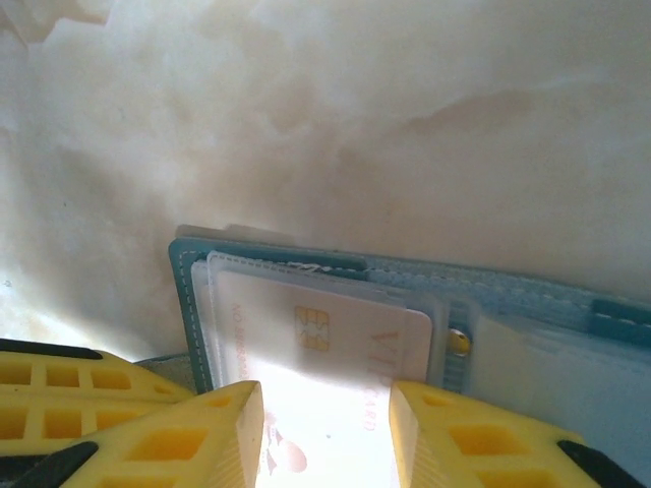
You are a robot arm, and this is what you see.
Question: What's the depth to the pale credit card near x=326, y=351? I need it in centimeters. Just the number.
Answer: 9.7

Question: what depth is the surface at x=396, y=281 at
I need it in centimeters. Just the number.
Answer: 8.6

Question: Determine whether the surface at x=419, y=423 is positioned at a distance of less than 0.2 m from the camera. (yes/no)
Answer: yes

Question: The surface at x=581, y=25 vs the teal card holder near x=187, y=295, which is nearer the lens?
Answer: surface at x=581, y=25

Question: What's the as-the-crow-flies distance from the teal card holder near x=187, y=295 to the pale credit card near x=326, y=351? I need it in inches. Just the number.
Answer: 1.8

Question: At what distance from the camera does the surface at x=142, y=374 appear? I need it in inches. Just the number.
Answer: 4.7

